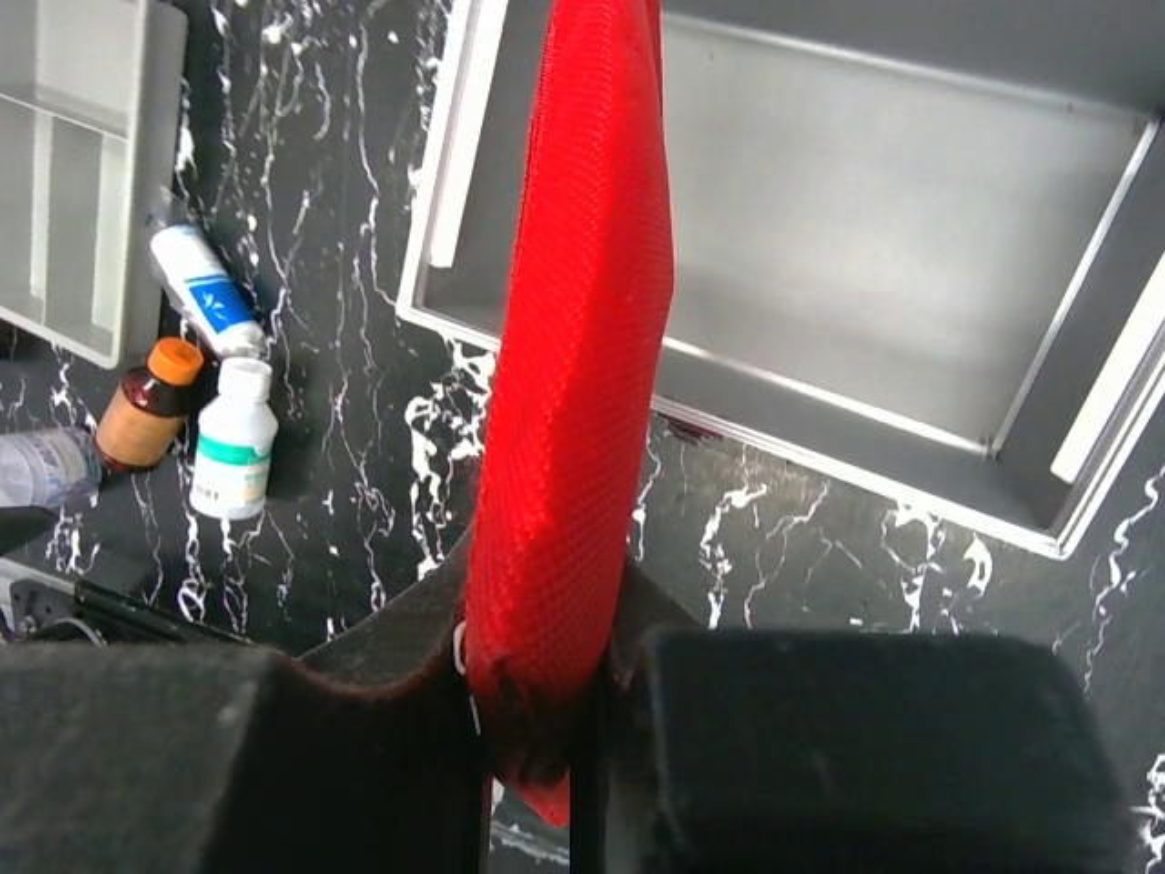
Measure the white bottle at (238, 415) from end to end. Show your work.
Physical size ~ 10.4 cm
Edge pixels: (228, 520), (245, 358)
Size in the image = sqrt((245 - 228)**2 + (520 - 358)**2) = 163 px
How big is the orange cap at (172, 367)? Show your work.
Physical size ~ 3.1 cm
Edge pixels: (165, 382), (186, 341)
Size in the image = sqrt((186 - 165)**2 + (382 - 341)**2) = 46 px
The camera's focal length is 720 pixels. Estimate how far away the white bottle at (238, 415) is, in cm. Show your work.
Depth = focal length * physical size / size in the image = 720 * 10.4 / 163 = 45.9 cm
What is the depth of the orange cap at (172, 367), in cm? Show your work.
Depth = focal length * physical size / size in the image = 720 * 3.1 / 46 = 48.5 cm
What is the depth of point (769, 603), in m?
0.381
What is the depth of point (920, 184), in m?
0.312
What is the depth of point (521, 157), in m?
0.311
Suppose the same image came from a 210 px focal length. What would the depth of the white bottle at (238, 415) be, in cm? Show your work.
Depth = focal length * physical size / size in the image = 210 * 10.4 / 163 = 13.4 cm
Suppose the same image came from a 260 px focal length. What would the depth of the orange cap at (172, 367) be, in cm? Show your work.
Depth = focal length * physical size / size in the image = 260 * 3.1 / 46 = 17.5 cm
